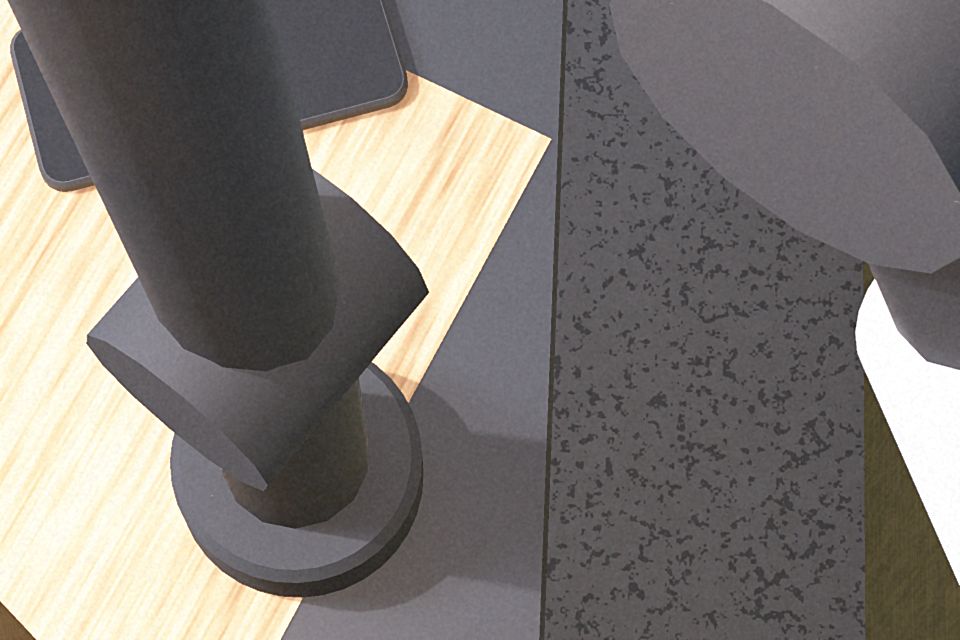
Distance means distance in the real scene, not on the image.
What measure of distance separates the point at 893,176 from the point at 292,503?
48.7 cm

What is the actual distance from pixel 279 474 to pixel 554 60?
0.255 meters

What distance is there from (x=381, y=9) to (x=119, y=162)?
42.7 cm

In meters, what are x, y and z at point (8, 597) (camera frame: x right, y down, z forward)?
(-0.179, 0.105, 0.899)

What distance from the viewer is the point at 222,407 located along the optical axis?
26.92 inches

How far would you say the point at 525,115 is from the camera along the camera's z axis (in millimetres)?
962

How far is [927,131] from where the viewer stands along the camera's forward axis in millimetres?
356

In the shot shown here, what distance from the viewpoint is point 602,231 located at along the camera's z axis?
166.7 cm

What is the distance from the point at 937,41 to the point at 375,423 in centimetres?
54.4

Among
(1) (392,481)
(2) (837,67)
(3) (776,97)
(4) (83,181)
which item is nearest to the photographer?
(2) (837,67)

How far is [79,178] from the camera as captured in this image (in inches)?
37.14

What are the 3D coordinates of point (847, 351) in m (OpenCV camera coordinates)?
(0.255, 0.022, 1.640)

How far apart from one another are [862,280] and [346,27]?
0.769 metres

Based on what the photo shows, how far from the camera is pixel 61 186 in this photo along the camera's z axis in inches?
37.14

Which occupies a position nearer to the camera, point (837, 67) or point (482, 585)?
point (837, 67)

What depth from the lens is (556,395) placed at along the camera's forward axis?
162.9 cm

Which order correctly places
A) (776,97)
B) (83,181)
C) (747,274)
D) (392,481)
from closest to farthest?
(776,97) < (392,481) < (83,181) < (747,274)

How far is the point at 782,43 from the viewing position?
36.4cm

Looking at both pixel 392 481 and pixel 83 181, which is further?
pixel 83 181

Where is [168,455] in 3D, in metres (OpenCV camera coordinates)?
(-0.121, 0.052, 0.916)

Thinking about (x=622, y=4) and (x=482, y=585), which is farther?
(x=482, y=585)

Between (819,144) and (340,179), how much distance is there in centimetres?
58.0

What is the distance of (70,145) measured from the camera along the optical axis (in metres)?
0.947
